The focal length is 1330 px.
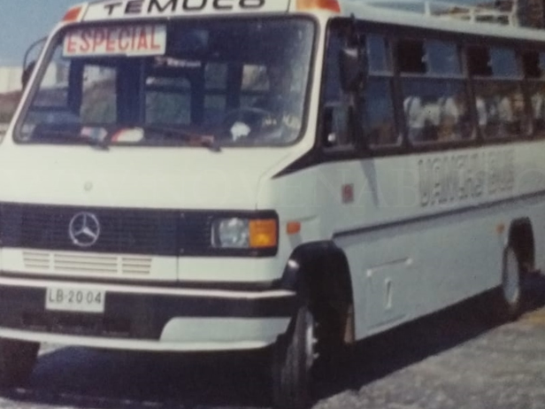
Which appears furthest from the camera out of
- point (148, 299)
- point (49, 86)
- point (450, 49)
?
point (450, 49)

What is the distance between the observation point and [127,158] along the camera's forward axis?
285 inches

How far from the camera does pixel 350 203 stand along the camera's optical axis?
7714 mm

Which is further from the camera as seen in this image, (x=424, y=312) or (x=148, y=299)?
(x=424, y=312)

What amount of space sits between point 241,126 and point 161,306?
46.8 inches

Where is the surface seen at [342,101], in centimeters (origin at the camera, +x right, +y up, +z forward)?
(41, 60, 775)

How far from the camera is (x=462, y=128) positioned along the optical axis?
9.75 m

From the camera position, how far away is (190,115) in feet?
25.0

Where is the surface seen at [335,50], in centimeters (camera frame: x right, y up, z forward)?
(37, 89, 773)

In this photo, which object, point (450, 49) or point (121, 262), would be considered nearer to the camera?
point (121, 262)

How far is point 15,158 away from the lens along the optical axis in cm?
753

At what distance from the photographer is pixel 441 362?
8967 mm

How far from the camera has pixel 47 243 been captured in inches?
281

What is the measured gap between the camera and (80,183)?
707cm

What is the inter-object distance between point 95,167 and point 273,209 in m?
1.03

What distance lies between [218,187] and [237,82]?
0.99m

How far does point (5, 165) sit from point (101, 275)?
0.92 meters

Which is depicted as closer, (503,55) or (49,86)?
(49,86)

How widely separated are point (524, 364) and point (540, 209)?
2874 millimetres

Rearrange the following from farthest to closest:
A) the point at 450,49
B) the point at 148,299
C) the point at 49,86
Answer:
the point at 450,49 > the point at 49,86 > the point at 148,299

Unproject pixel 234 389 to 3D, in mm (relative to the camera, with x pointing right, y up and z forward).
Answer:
(-231, -1114, 8005)

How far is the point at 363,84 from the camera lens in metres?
7.69

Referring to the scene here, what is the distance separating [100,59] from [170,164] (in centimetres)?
125
